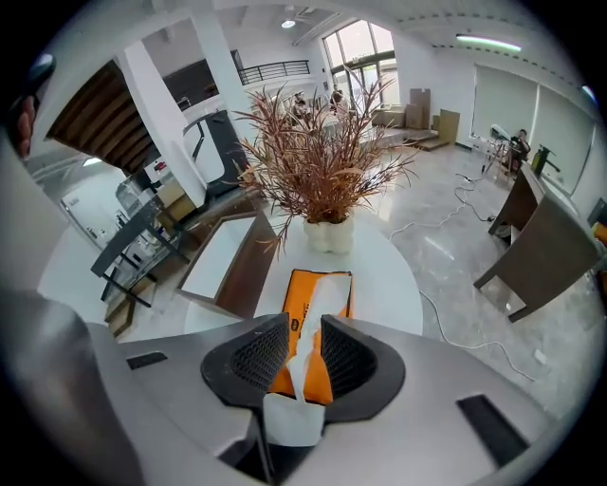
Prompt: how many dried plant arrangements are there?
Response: just one

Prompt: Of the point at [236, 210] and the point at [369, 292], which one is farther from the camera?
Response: The point at [236, 210]

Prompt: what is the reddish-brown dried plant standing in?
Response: It's in a white vase.

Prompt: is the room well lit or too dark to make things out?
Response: It's well lit, with daylight from the windows and ceiling lights on.

